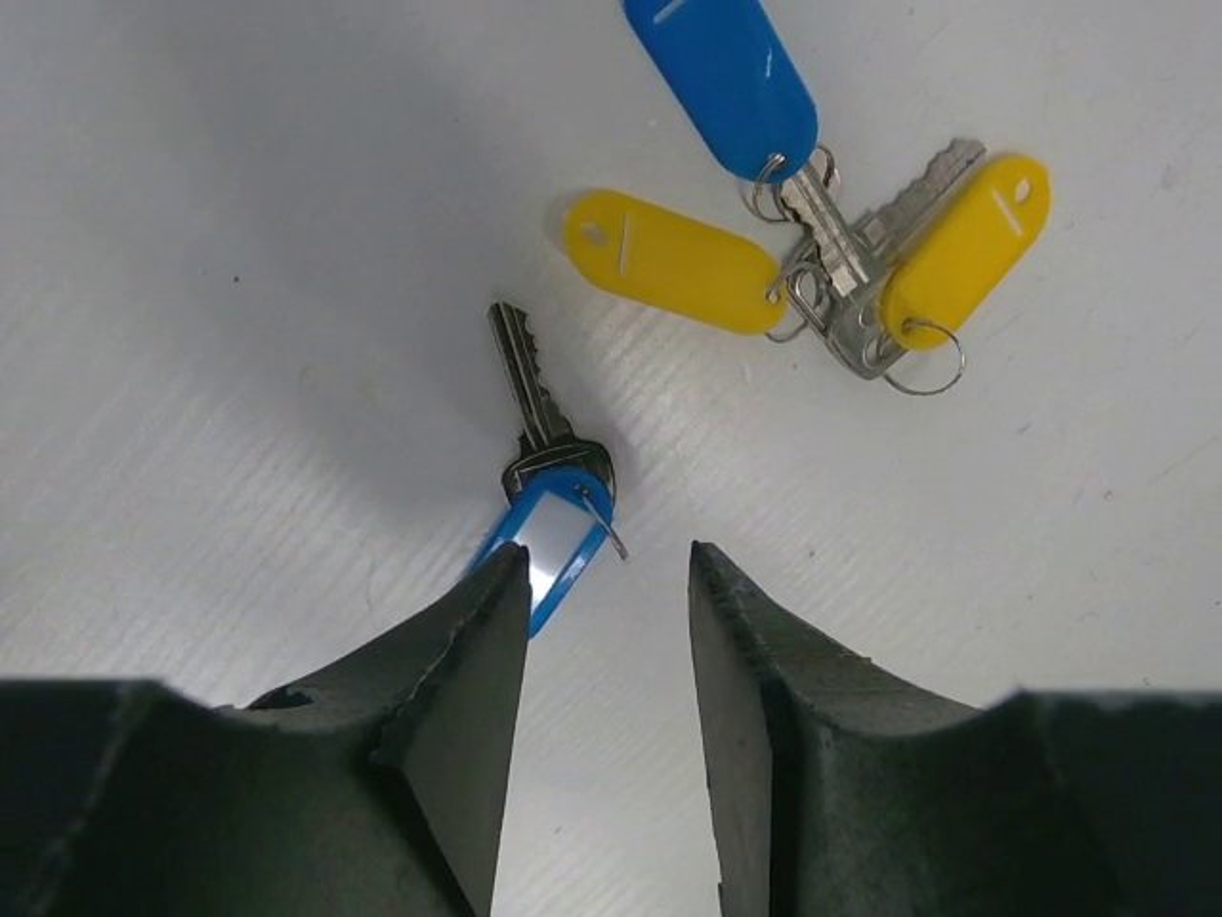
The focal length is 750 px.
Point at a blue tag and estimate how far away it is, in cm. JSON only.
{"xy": [718, 56], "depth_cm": 13.3}
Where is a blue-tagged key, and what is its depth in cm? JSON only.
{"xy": [558, 486], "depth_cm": 16.3}
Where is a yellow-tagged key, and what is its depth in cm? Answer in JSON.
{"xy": [652, 256], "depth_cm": 14.5}
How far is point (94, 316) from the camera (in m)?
0.13
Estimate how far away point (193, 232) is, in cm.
13.3
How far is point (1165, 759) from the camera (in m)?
0.03
